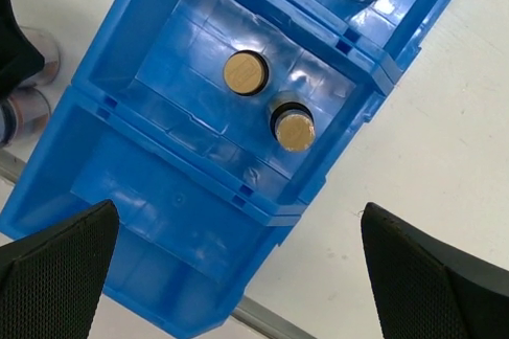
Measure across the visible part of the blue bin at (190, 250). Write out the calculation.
Real size ≈ 23.7 cm
Edge pixels: (31, 159), (246, 283)
Size in pixels = √((246 − 31)² + (283 − 159)²) = 248 px
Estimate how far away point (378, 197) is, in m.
0.46
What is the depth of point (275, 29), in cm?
42.0
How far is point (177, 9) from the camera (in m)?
0.42
